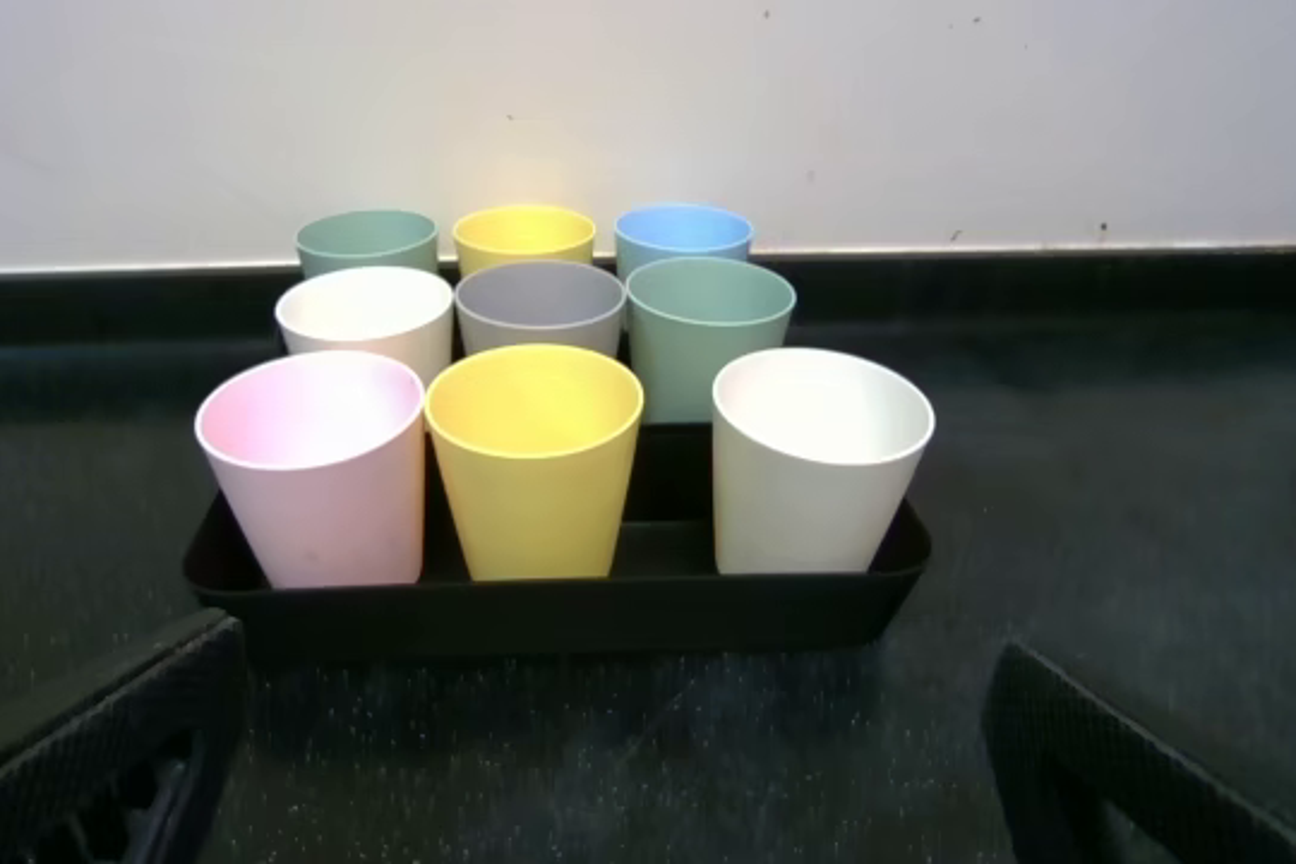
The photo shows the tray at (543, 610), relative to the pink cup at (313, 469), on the right.
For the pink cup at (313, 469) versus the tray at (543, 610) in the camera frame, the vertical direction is up.
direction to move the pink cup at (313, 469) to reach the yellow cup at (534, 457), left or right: right
